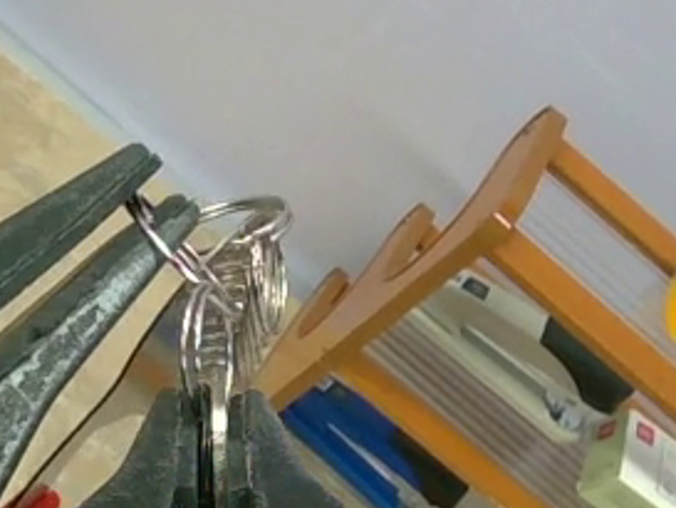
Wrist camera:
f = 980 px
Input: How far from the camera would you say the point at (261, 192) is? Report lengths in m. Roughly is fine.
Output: I'd say 0.77m.
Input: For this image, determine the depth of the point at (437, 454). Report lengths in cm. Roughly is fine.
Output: That's 56cm.
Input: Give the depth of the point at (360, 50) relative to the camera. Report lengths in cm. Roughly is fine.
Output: Close to 67cm.
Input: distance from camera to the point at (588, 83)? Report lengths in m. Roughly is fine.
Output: Maybe 0.62m.
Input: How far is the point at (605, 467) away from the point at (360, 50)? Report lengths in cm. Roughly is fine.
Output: Close to 31cm.
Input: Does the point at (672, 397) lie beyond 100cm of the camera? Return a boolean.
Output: false
